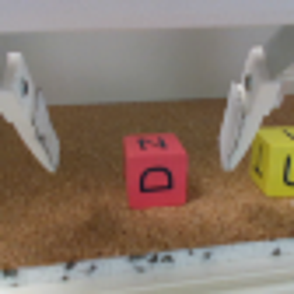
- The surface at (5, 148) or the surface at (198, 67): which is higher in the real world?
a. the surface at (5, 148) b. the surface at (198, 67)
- b. the surface at (198, 67)
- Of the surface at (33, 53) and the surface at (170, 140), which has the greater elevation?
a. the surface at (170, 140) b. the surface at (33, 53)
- b. the surface at (33, 53)
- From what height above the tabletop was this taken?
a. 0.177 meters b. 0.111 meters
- b. 0.111 meters
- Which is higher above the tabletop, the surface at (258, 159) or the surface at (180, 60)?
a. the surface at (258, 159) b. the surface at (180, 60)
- b. the surface at (180, 60)
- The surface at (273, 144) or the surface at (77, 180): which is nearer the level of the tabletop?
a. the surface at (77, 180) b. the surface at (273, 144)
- a. the surface at (77, 180)
